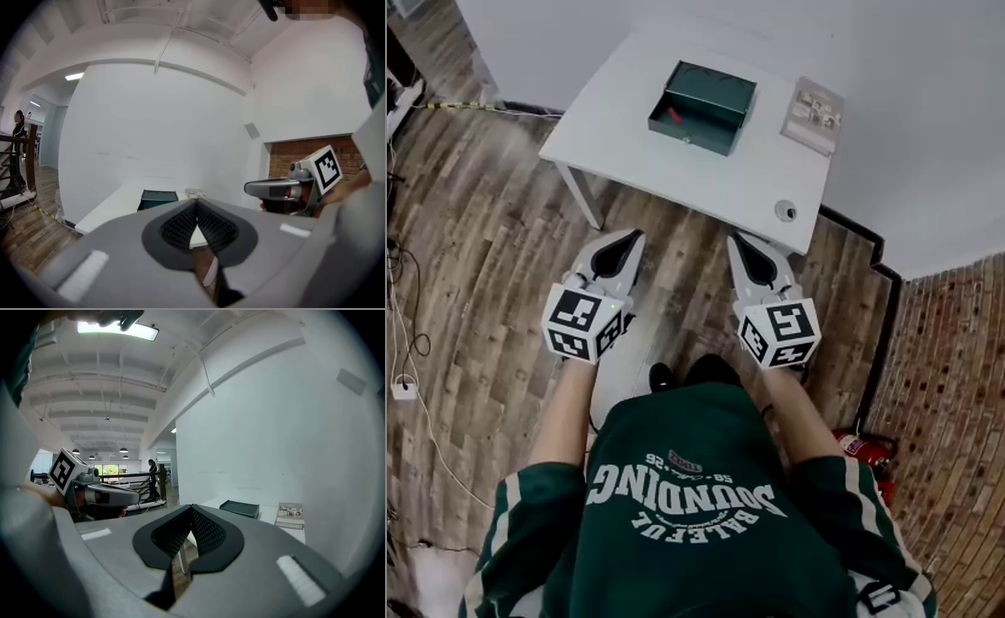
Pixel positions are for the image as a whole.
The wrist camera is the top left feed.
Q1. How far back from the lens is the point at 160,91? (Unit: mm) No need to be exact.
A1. 845

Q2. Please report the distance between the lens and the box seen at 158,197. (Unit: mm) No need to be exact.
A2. 586

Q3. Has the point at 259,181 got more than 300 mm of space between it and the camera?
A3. no

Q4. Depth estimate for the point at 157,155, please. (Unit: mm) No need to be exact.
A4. 841

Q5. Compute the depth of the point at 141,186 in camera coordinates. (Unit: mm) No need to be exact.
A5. 792

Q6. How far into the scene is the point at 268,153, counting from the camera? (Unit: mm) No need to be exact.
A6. 1064

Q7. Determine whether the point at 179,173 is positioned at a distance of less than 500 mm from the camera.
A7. no

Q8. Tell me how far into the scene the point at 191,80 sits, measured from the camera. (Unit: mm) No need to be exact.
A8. 938

